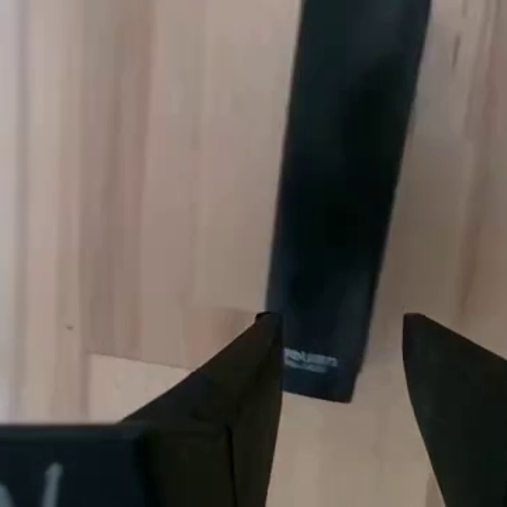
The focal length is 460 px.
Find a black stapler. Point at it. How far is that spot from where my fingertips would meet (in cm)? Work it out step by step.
Where the fingertips would meet: at (347, 337), depth ≈ 11.0 cm
Black stapler: at (344, 197), depth ≈ 11.7 cm
Ahead = object depth - fingertip depth = 11.7 - 11.0 = 0.7 cm
Right of the fingertips ≈ 0.0 cm
Down from the fingertips ≈ -3.4 cm
Total distance = sqrt(ahead^2 + right^2 + down^2) = sqrt(0.7^2 + 0.0^2 + (-3.4)^2) = 3.5 cm
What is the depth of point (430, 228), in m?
0.15
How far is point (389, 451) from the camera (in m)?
0.17
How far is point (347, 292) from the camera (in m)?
0.12
